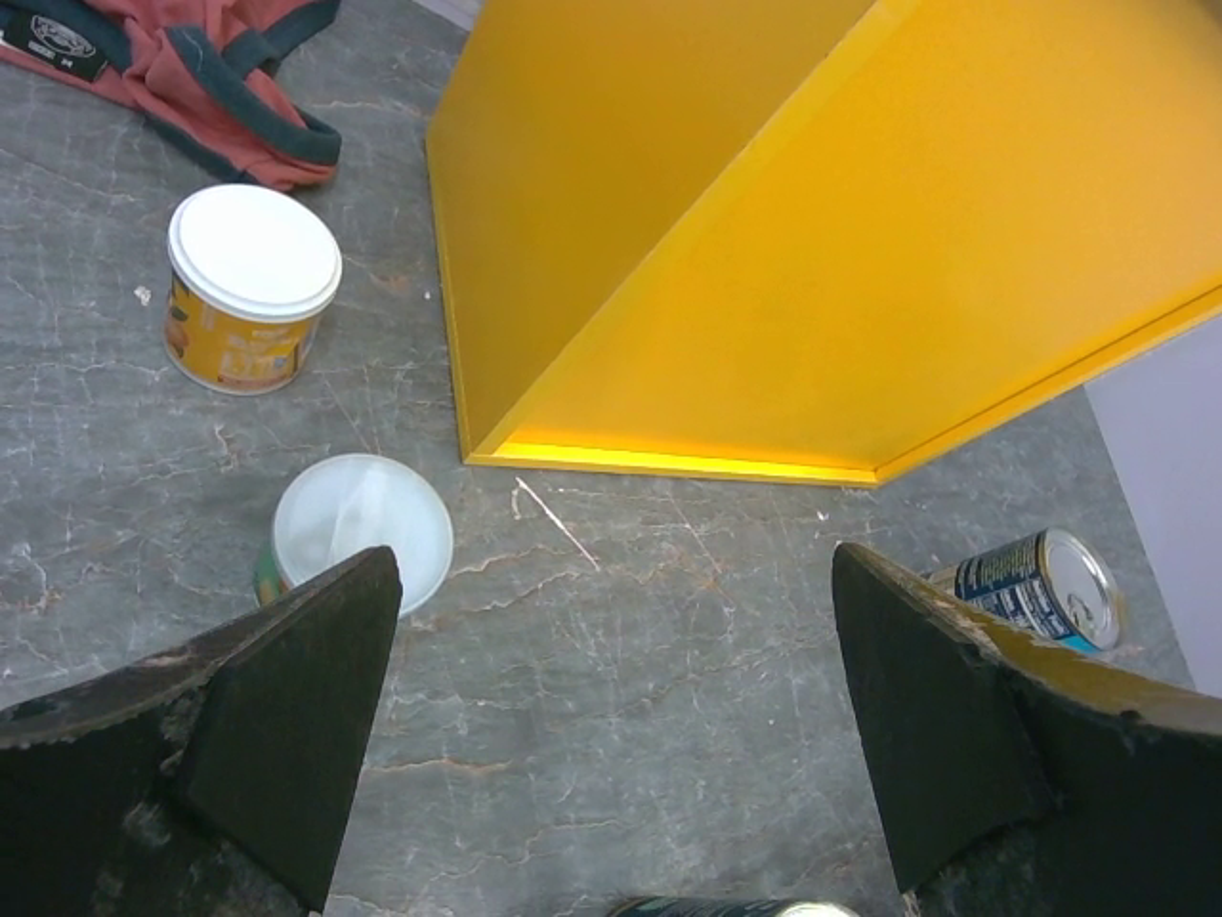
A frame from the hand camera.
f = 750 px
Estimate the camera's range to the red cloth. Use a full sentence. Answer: The estimated depth of the red cloth from the camera is 34.5 cm.
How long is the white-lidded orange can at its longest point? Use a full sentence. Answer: The length of the white-lidded orange can is about 9.3 cm.
